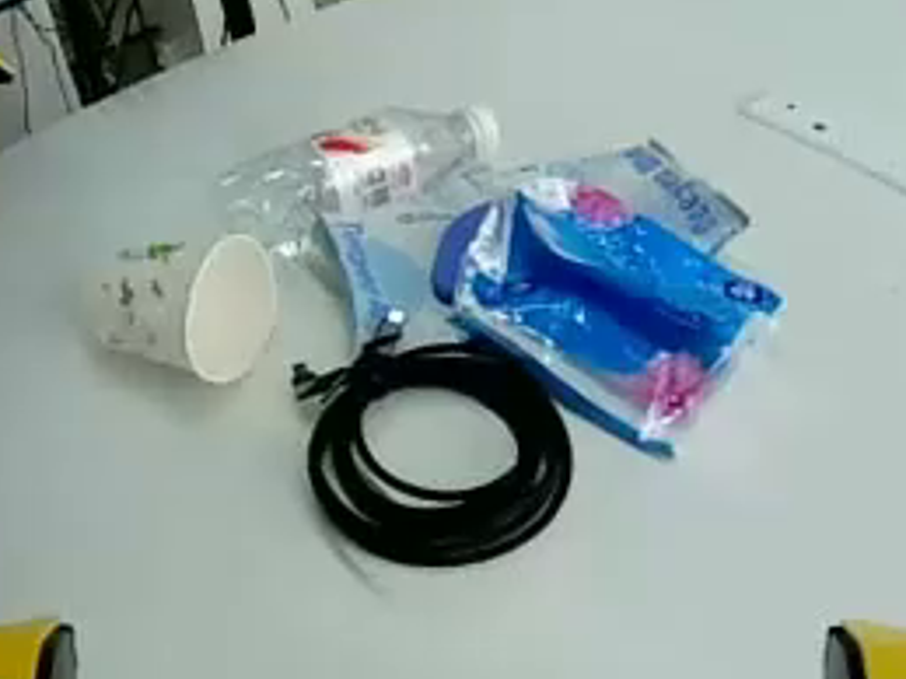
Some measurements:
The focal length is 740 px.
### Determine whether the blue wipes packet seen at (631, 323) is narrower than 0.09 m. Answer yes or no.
no

